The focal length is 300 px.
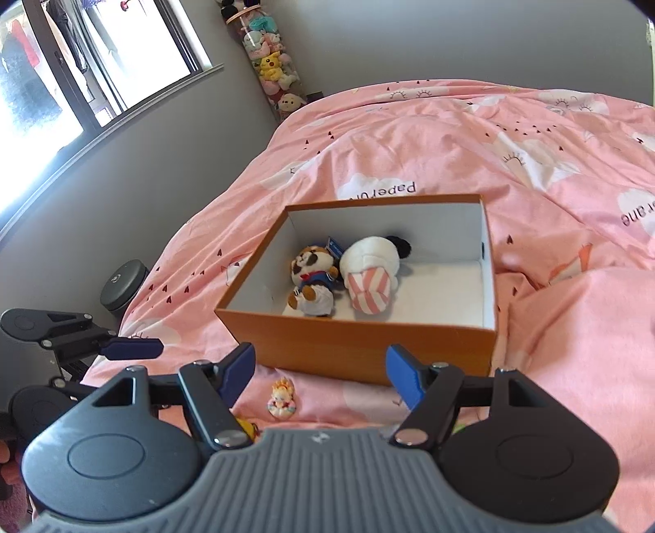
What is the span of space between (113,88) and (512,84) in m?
3.051

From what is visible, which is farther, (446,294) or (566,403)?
(446,294)

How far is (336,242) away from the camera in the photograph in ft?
1.595

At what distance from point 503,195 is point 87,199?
1.491m

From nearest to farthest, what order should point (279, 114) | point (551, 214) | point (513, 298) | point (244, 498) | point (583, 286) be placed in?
point (244, 498) → point (583, 286) → point (513, 298) → point (551, 214) → point (279, 114)

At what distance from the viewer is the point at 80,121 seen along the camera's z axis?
973 mm

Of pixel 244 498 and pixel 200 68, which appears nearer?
pixel 244 498

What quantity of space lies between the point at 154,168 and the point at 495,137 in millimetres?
1477

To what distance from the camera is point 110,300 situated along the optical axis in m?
0.985

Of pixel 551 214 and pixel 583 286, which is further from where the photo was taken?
pixel 551 214

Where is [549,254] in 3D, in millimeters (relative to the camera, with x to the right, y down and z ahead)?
(304, -29, 329)

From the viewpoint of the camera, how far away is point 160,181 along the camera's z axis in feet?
4.473

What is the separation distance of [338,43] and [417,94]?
1186mm

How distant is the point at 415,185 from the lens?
0.503m

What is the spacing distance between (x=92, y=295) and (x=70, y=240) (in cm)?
26.8

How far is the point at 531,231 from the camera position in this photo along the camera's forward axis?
373mm

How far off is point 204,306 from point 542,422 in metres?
0.528

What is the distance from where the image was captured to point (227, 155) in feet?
5.712

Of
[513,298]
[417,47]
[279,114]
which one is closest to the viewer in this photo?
[513,298]

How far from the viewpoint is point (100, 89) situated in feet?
5.846

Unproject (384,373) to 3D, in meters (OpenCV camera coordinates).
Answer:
(0.065, 0.103, 0.309)

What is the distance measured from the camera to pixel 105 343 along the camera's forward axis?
0.183 metres

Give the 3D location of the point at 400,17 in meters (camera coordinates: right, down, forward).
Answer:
(0.473, -1.567, 1.322)
